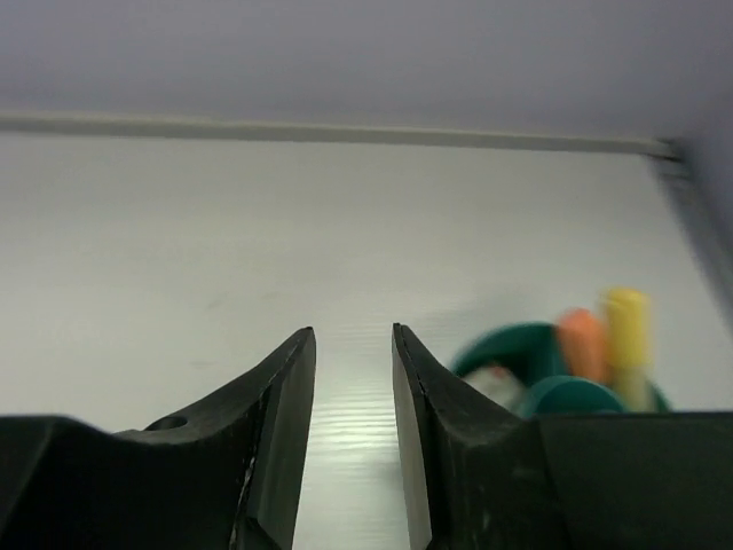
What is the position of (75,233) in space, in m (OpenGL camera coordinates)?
(-0.260, 0.040, -0.396)

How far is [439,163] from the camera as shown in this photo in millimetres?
477

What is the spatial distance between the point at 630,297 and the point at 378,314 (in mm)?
190

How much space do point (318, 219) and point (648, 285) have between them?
1.026 feet

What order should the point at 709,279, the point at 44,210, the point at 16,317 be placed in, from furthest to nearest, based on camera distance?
the point at 709,279
the point at 44,210
the point at 16,317

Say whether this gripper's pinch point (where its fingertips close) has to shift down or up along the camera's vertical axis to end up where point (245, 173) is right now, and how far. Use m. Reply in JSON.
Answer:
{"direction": "up", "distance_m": 0.123}

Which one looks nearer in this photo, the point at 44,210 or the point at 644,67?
the point at 44,210

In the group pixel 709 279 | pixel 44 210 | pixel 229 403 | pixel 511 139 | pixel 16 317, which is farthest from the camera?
pixel 511 139

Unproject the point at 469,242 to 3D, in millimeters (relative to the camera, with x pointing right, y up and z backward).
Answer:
(94, 34, -425)

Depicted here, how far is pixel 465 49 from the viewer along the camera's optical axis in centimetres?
44.1

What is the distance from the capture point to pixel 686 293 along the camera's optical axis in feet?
1.361

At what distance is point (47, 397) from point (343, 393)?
212mm

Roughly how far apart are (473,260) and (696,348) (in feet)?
0.669

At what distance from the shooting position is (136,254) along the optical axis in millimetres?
389

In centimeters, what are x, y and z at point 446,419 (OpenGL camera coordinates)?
(1.3, -2.3, -7.4)

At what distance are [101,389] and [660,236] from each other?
0.517 meters

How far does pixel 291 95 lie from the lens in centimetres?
47.9

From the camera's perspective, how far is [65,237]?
393mm

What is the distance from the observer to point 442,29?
423 mm

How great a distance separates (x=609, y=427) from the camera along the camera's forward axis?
34mm

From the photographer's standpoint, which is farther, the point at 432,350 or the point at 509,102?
the point at 509,102

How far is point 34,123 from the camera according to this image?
471 mm

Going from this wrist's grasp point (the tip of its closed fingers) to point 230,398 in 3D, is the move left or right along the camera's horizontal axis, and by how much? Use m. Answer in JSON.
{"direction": "left", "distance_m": 0.022}

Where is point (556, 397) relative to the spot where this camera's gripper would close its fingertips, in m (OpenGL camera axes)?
(0.105, -0.044, -0.091)

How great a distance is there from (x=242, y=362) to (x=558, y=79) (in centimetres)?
42.1

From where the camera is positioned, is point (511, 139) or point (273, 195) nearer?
point (273, 195)

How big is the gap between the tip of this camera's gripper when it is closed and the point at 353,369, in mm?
208
